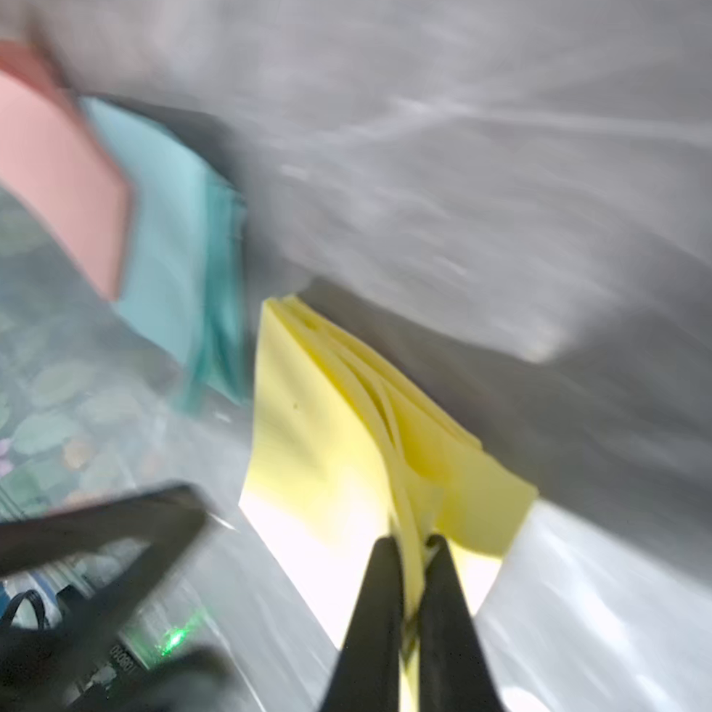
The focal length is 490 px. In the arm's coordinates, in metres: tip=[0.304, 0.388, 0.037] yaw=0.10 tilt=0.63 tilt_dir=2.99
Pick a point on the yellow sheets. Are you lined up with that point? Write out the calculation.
Yellow sheets: pixel (320, 435)
Spot straight below the gripper: (430, 527)
Offset right in the image ≈ -0.031 m
Offset up in the image ≈ 0.009 m
Image right, in the arm's axes = (cos(yaw), sin(yaw)) = (cos(0.10), sin(0.10)) = (0.995, 0.100)
Image up, in the arm's axes = (-sin(yaw), cos(yaw)) = (-0.100, 0.995)
Move = offset right × image right + offset up × image up = -0.031 × (0.995, 0.100) + 0.009 × (-0.100, 0.995) = (-0.032, 0.006) m
Target = tip + move = (0.304, 0.388) + (-0.032, 0.006) = (0.272, 0.394) m
Length of the move = √((-0.032)² + 0.006²) = 0.033 m
Lined up (within 0.02 m)? 0.033 ≥ 0.02, so no
